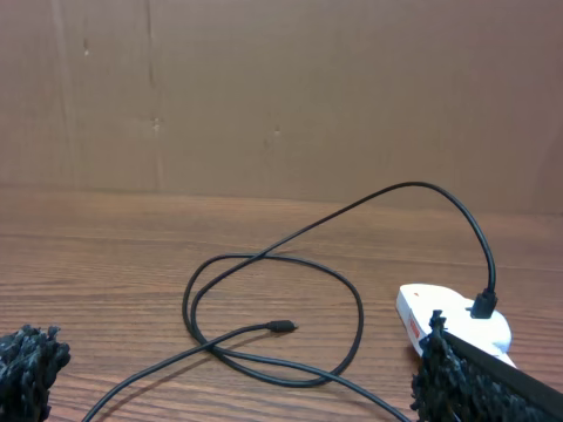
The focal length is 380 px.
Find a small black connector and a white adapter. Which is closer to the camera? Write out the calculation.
Small black connector: pixel (485, 303), depth ≈ 29.0 cm
White adapter: pixel (422, 298), depth ≈ 36.0 cm
Comparison: 29.0 < 36.0
Closer: small black connector
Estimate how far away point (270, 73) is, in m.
0.562
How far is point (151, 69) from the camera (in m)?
0.574
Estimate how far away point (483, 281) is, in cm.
43.8
